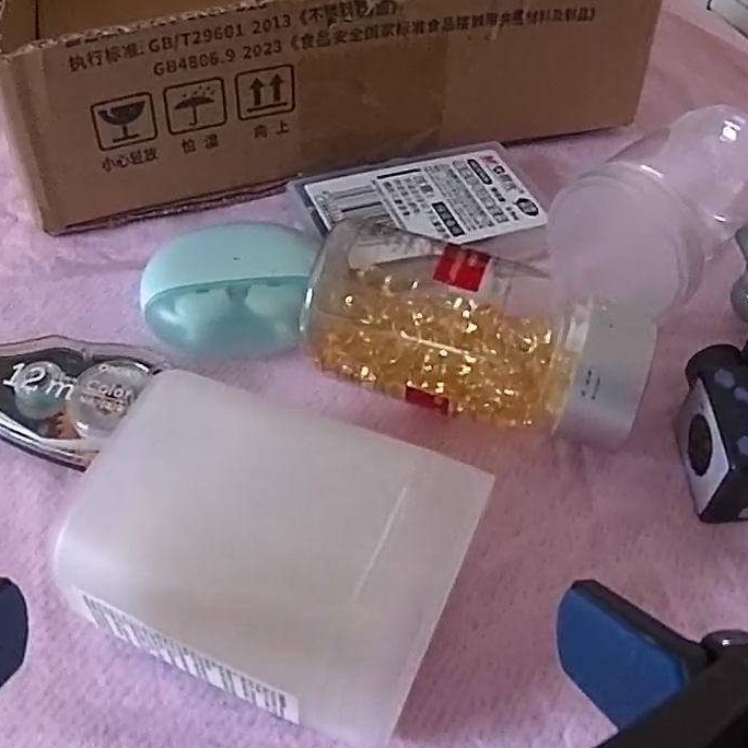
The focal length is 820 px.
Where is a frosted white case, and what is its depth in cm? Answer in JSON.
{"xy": [271, 546], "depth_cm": 16.0}
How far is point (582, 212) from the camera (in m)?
0.238
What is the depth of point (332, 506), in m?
0.165
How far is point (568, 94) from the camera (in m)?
0.294
